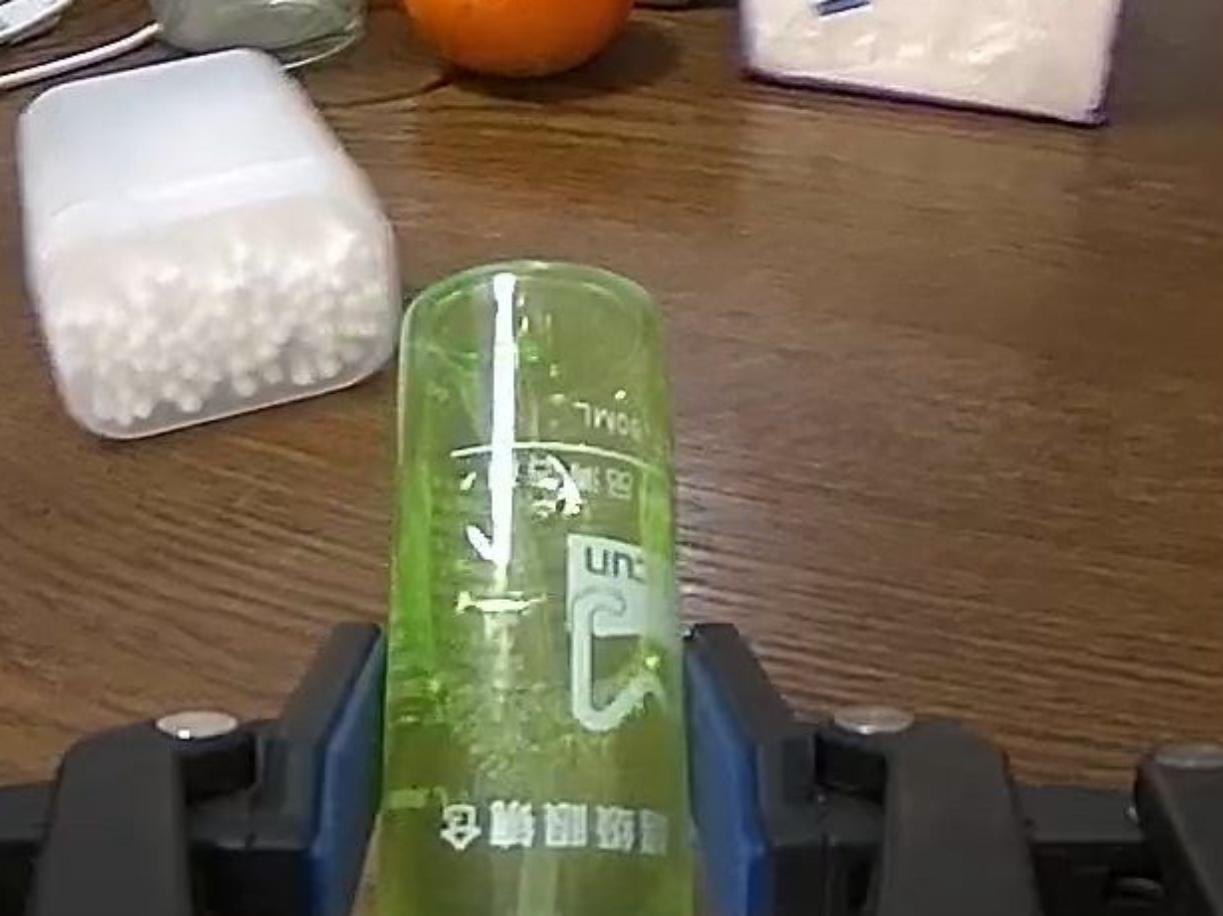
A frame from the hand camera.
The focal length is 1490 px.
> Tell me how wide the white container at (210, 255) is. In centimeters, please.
6.5
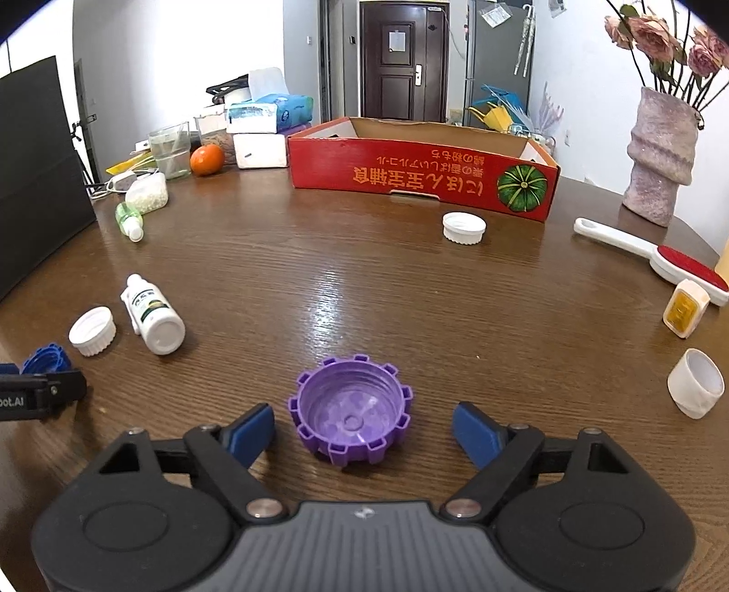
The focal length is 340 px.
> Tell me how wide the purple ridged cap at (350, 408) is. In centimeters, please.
5.2
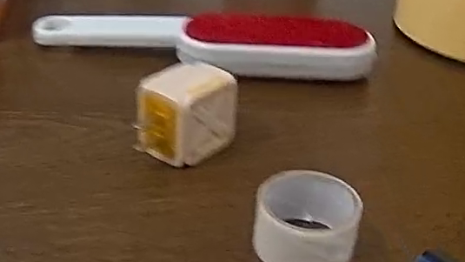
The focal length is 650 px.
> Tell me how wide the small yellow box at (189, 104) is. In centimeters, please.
5.3
